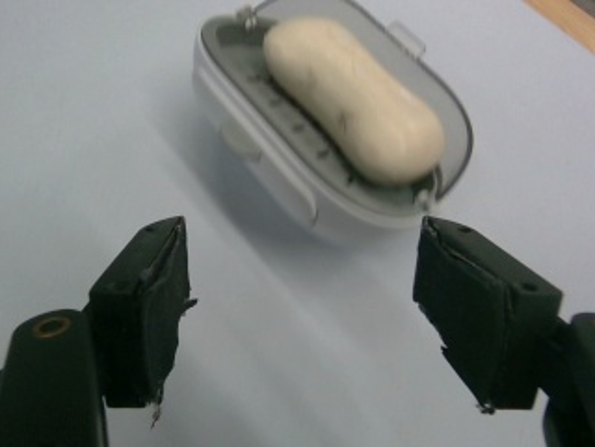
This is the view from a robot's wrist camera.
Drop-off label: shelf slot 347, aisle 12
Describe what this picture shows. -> A gripper with two black fingers is above a pale surface, near a small grey and white container holding a smooth cream-coloured item.
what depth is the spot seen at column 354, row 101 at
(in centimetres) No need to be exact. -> roughly 16 centimetres
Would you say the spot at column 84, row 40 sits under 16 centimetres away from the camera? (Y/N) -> N
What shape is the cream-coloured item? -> Long and rounded, slightly narrower in the middle
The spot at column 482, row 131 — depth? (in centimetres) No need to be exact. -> roughly 24 centimetres
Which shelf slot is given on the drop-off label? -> The label gives shelf slot 347.
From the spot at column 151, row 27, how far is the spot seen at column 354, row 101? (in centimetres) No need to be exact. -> roughly 16 centimetres
